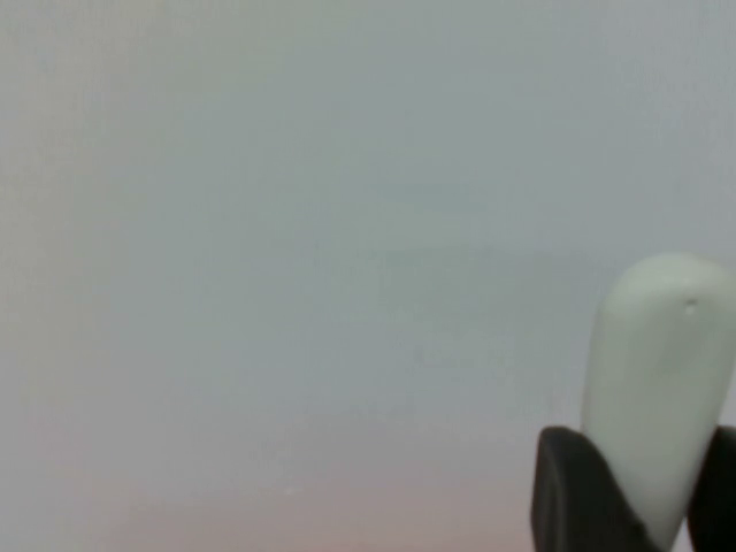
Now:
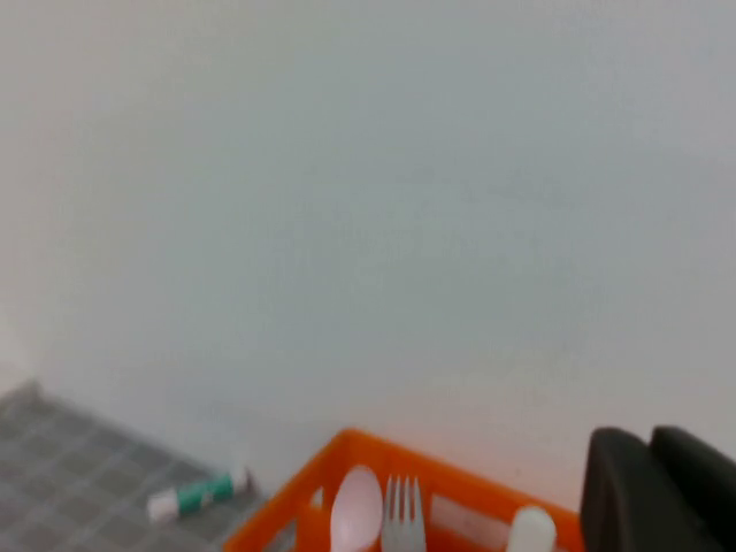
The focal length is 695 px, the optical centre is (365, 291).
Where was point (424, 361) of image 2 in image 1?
[350, 460]
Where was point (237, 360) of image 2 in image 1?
[83, 511]
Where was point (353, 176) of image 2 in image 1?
[201, 198]
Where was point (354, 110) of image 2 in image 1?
[185, 98]
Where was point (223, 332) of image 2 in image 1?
[57, 473]
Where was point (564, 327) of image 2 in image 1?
[547, 366]
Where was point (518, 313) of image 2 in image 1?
[474, 358]
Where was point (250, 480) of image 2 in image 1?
out of view
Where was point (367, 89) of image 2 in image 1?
[197, 60]
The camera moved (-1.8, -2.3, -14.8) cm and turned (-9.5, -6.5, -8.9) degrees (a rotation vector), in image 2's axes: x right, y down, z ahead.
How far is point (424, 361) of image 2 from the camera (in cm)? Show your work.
In image 1: (350, 460)
Lens distortion: small
With the camera's turn undone = (350, 460) rotated by (9.5, 6.5, 8.9) degrees = (412, 344)
Shift in y = 344 − 361 = -17 px
Pixels from centre = 344 − 291 = 53 px
Depth = (focal length × move down − pixels from centre × move ahead) / shift = (695 × (-2.3) − 53 × (-14.8)) / (-17) = (-1598.5 − (-784.4)) / (-17) = -814.1 / (-17) = 47.9 cm
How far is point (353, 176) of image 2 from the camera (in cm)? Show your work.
In image 1: (201, 198)
Lens distortion: small
With the camera's turn undone = (201, 198) rotated by (9.5, 6.5, 8.9) degrees = (303, 61)
Shift in y = 61 − 176 = -115 px
Pixels from centre = 61 − 291 = -230 px
Depth = (focal length × move down − pixels from centre × move ahead) / shift = (695 × (-2.3) − (-230) × (-14.8)) / (-115) = (-1598.5 − 3404) / (-115) = -5002.5 / (-115) = 43.5 cm
